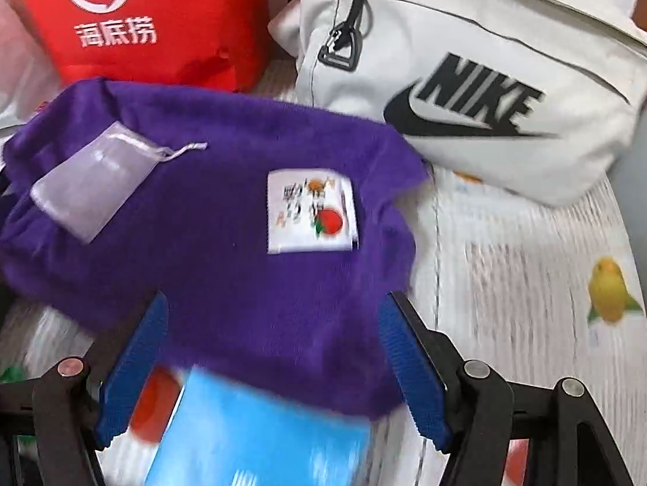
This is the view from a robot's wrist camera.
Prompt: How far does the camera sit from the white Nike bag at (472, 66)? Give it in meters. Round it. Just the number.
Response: 0.21

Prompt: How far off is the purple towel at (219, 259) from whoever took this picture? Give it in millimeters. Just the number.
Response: 243

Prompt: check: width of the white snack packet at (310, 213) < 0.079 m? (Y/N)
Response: Y

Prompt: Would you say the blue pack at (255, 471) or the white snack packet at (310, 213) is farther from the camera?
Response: white snack packet

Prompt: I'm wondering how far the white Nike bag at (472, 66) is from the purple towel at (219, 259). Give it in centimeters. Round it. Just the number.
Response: 22

